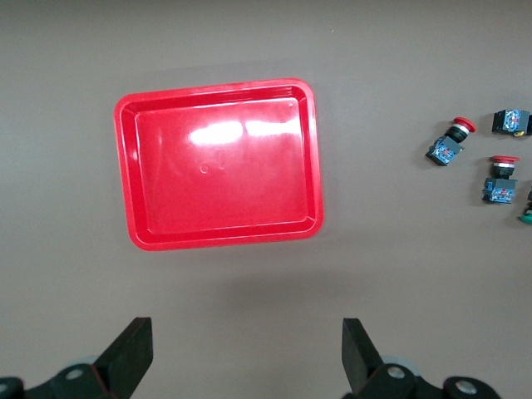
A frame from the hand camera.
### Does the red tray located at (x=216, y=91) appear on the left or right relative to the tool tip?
left

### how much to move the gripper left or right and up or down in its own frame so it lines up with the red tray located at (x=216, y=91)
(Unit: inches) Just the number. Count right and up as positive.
(-2.9, 8.3)

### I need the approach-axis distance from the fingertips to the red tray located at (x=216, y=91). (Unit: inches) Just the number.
14.5

